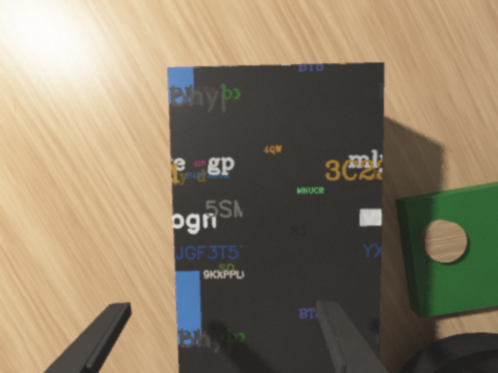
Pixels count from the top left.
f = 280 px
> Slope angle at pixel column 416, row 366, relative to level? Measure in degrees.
82 degrees
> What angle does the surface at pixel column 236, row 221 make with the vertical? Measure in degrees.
90 degrees
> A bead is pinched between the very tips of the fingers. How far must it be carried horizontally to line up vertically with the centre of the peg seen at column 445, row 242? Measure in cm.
14.4 centimetres
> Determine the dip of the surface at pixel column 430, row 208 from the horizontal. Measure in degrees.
0 degrees
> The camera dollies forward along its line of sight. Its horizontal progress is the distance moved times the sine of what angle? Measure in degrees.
4 degrees
